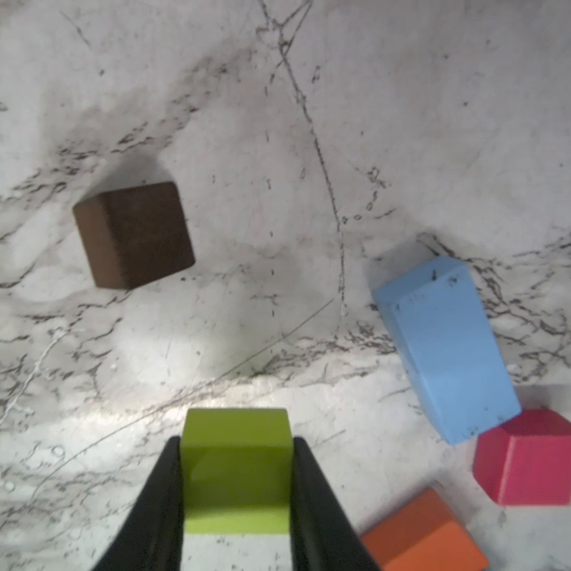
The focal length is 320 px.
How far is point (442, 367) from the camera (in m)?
0.113
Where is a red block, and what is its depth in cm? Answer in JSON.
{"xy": [530, 453], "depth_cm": 12.1}
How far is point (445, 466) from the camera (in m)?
0.139
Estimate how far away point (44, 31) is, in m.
0.104
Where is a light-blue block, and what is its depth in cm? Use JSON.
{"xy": [435, 318], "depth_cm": 10.9}
